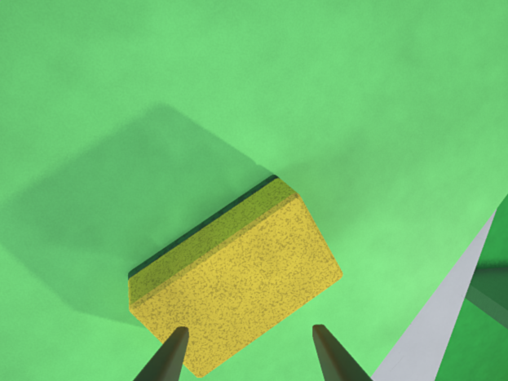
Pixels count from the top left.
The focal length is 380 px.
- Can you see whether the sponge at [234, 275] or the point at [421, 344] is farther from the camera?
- The point at [421, 344].
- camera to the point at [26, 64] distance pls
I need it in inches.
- 6.5 inches.
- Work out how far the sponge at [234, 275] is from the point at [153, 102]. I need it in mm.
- 96 millimeters.
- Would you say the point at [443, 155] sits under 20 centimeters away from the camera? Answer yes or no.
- No.
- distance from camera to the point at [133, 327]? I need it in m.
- 0.227 meters.
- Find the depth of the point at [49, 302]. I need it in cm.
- 20.5 centimeters.
